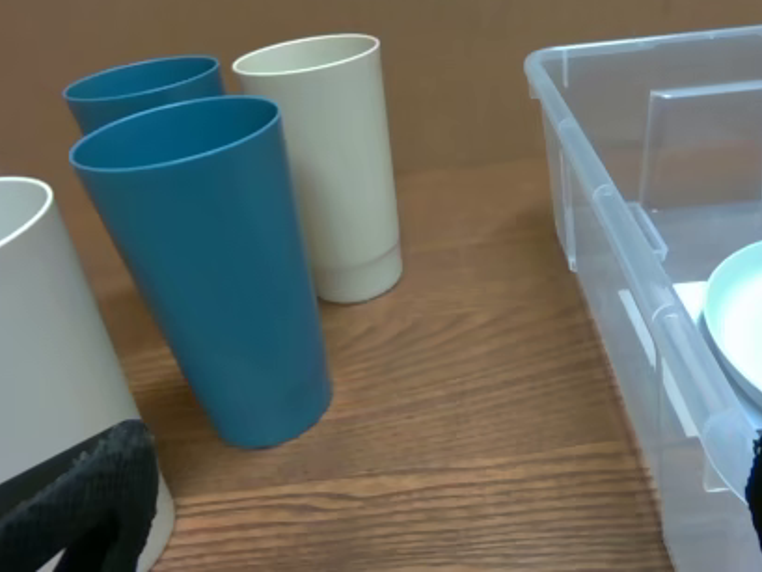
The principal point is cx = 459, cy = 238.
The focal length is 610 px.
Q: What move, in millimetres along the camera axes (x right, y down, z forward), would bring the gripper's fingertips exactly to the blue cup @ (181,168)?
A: (-105, -61, 136)
